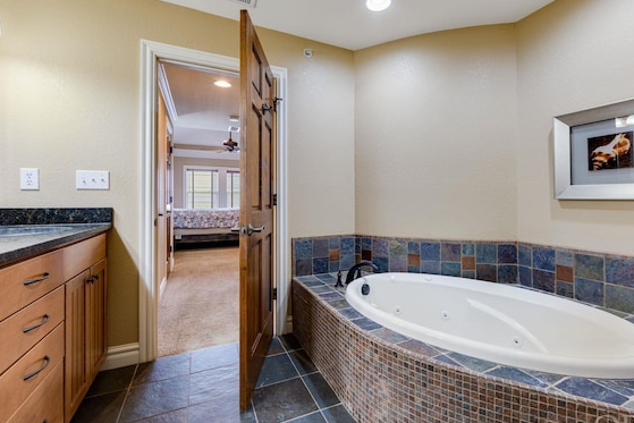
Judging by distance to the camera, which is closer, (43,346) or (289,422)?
(43,346)

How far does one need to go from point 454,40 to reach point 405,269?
70.5 inches

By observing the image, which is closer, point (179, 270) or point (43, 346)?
point (43, 346)

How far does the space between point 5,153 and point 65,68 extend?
57cm

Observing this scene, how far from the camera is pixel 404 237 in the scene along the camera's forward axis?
7.40ft

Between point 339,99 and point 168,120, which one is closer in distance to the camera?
point 339,99

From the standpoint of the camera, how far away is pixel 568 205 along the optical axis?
170 cm

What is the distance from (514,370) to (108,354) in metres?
2.17

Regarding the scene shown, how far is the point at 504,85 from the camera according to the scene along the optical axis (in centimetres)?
199

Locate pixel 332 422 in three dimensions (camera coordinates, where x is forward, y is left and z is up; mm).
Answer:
(1378, -81, -982)

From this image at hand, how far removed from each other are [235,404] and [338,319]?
2.21 feet

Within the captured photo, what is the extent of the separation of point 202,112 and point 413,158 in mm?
3725

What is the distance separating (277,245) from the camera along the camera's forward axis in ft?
7.31

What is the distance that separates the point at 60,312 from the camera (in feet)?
4.08

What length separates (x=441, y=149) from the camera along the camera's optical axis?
83.4 inches

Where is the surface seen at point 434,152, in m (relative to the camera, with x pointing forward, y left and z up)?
(2.14, -0.92, 0.46)

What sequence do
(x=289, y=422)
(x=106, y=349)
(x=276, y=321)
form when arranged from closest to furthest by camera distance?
(x=289, y=422)
(x=106, y=349)
(x=276, y=321)

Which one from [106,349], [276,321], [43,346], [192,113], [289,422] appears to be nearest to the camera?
[43,346]

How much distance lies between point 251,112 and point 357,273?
4.54 ft

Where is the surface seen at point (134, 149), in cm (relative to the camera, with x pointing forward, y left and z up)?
(184, 113, 40)

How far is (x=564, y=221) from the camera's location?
1731 mm

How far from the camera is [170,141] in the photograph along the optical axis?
4.21m

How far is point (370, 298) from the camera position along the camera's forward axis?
201 cm
